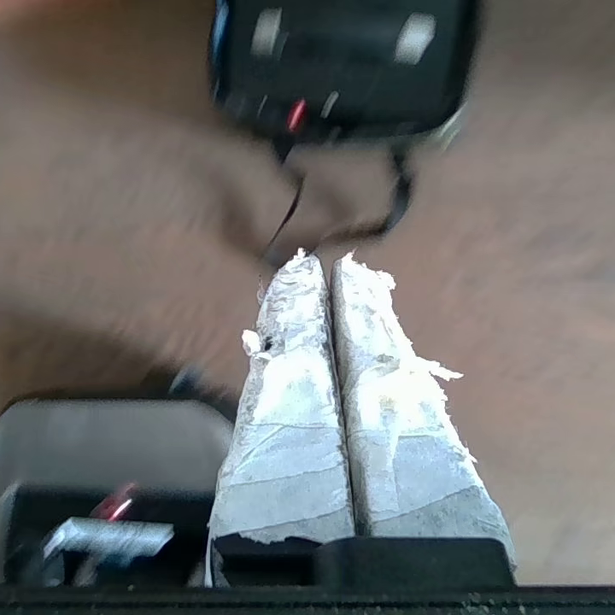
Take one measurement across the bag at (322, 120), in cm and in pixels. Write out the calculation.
Real size ≈ 25.5 cm
Opposite edges: (234, 120), (459, 120)
Size in the image = 459 - 234 = 225 px
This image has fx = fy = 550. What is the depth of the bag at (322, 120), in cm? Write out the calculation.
Depth = focal length * real size / size in the image = 550 * 25.5 / 225 = 62.3 cm
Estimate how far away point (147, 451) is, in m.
0.587
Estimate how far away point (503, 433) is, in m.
0.743
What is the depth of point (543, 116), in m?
0.702
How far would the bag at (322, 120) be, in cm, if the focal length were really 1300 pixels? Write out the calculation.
Depth = focal length * real size / size in the image = 1300 * 25.5 / 225 = 147.3 cm
